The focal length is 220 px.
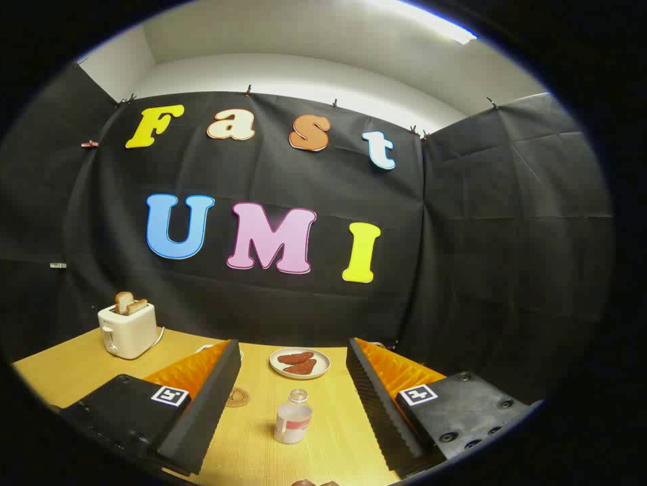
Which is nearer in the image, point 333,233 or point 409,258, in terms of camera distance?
point 333,233

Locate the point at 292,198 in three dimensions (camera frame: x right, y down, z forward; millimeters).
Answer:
(-126, -217, 905)

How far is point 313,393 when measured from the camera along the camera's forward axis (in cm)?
45.1

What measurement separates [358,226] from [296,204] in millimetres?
299

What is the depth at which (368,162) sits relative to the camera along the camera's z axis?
1035mm

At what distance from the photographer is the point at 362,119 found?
106.4 centimetres

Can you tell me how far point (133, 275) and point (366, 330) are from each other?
3.619 feet

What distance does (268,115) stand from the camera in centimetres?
90.5

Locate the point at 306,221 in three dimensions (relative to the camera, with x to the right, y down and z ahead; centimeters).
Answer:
(-6.7, -10.5, 91.3)

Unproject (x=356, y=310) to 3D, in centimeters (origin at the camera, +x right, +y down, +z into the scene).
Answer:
(15.6, 34.7, 94.7)

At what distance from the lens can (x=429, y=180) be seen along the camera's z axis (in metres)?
1.109

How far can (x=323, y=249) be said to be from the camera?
923mm

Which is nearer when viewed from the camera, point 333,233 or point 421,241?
point 333,233

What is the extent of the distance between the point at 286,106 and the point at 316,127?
0.219 metres

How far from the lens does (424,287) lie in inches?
39.46

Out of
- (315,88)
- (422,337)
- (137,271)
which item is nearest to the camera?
(137,271)

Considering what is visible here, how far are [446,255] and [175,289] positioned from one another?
1214 mm

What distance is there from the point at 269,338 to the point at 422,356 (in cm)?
73.5

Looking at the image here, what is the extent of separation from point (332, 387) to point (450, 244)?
854mm

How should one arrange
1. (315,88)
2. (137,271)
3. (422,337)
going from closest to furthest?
1. (137,271)
2. (422,337)
3. (315,88)

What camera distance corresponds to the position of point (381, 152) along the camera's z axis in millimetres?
1072

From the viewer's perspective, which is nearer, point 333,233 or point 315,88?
point 333,233

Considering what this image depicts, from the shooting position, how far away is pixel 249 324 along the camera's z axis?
80.8cm
